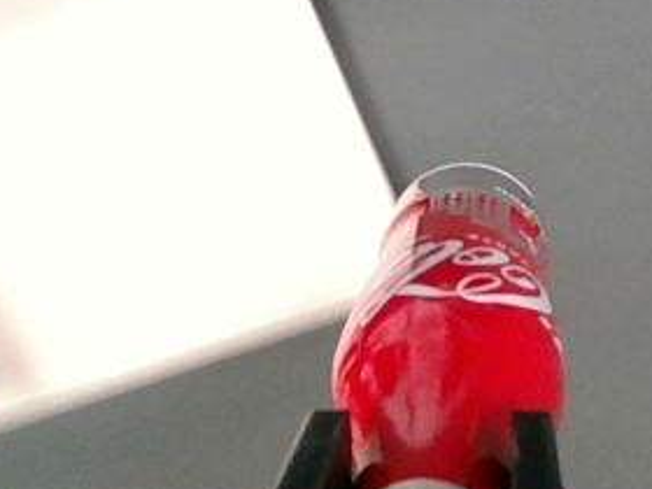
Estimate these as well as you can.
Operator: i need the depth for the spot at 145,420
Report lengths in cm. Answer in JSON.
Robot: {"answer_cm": 60}
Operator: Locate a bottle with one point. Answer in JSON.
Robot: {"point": [445, 338]}
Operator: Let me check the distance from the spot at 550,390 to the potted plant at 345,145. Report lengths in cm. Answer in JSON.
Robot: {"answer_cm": null}
